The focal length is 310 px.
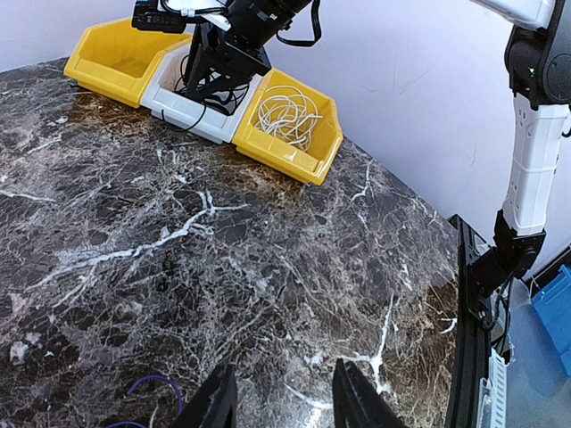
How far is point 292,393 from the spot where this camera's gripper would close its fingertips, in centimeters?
13.9

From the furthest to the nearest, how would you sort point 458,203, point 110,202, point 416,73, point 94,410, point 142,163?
point 458,203, point 416,73, point 142,163, point 110,202, point 94,410

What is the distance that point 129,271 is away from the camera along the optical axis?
0.213m

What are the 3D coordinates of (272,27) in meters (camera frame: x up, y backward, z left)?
(0.184, -0.261, 0.006)

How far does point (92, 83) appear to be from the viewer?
0.988 feet

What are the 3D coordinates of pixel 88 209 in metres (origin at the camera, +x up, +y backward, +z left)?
(0.005, -0.228, 0.163)

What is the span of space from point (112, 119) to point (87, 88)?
7.6 centimetres

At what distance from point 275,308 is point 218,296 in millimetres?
50

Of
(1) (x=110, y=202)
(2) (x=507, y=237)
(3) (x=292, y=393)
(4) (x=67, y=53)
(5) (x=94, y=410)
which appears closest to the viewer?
(5) (x=94, y=410)

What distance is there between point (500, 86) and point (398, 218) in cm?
36.4

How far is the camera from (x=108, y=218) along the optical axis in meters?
0.234

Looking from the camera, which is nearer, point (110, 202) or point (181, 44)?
point (110, 202)

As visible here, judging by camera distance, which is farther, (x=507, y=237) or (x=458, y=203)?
(x=458, y=203)

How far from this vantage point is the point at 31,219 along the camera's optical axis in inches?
7.61

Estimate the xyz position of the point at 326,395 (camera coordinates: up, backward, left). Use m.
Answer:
(-0.144, -0.215, -0.039)

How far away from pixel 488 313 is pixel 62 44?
81.9 centimetres

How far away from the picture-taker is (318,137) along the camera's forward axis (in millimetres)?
416

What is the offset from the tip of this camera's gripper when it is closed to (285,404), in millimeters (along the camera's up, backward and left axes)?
(-85, -104, -3)

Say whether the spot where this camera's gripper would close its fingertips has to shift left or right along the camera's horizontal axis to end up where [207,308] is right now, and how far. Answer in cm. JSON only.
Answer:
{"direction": "left", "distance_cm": 5.7}

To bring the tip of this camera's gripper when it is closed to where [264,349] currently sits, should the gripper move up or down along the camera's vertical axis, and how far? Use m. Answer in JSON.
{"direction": "down", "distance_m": 0.050}

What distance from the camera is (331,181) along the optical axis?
44.3cm

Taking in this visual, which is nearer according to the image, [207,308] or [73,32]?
[207,308]

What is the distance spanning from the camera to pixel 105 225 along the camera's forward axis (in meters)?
0.228

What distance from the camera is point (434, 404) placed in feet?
0.806

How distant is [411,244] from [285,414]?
324 mm

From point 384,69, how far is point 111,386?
664 mm

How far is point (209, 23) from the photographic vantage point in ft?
0.872
